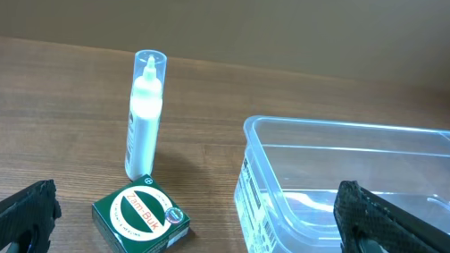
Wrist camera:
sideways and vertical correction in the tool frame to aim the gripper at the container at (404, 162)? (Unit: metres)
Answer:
Move the gripper 0.25 metres right and 0.15 metres down.
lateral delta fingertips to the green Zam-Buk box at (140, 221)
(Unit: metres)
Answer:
0.05 metres left.
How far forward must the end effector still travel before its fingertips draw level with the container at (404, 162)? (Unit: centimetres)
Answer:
Close to 20 centimetres.
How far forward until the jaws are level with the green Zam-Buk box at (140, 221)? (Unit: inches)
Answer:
Around 4 inches forward.
